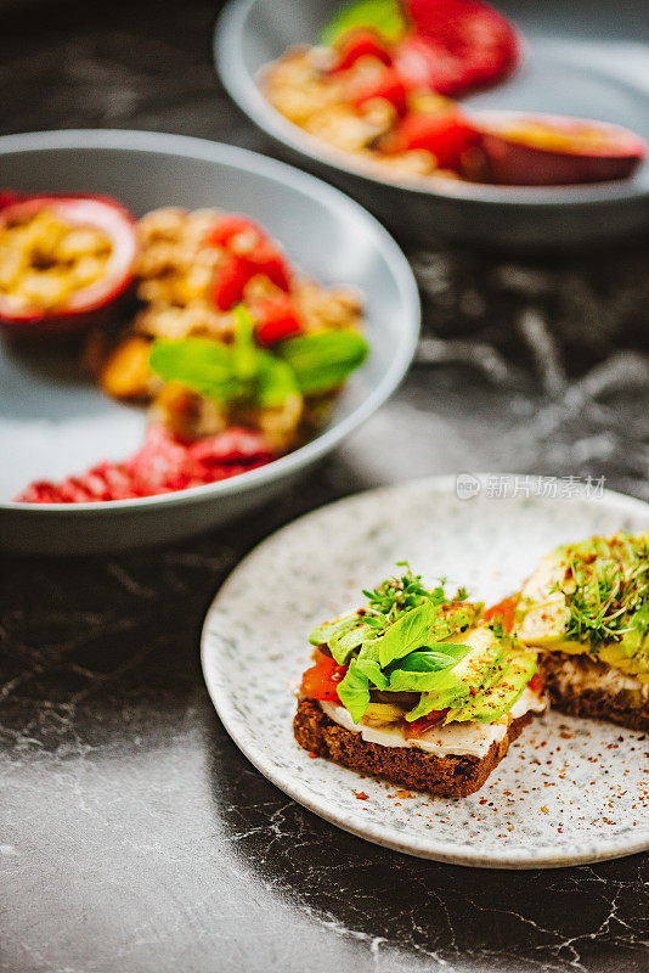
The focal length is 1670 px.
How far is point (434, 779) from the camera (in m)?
0.539
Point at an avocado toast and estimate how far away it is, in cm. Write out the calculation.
Location: (416, 690)
Opposite edges: (302, 682), (540, 695)
Apparent size = sqrt((540 - 302)^2 + (695 - 682)^2) = 238 px
Real size: about 7.7 cm
Distance = focal length * real size / apparent size = 1670 * 7.7 / 238 = 54.0 cm
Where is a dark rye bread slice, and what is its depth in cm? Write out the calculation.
Location: (398, 758)
Opposite edges: (295, 736), (490, 772)
Apparent size = sqrt((490 - 295)^2 + (772 - 736)^2) = 198 px
Real size: about 6.4 cm
Distance = focal length * real size / apparent size = 1670 * 6.4 / 198 = 54.0 cm
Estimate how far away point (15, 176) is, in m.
0.766
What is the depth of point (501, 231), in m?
0.774
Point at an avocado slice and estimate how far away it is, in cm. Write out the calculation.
Location: (464, 673)
Opposite edges: (411, 720), (500, 637)
Apparent size = sqrt((500 - 411)^2 + (720 - 637)^2) = 122 px
Real size: about 3.9 cm
Distance = focal length * real size / apparent size = 1670 * 3.9 / 122 = 53.4 cm
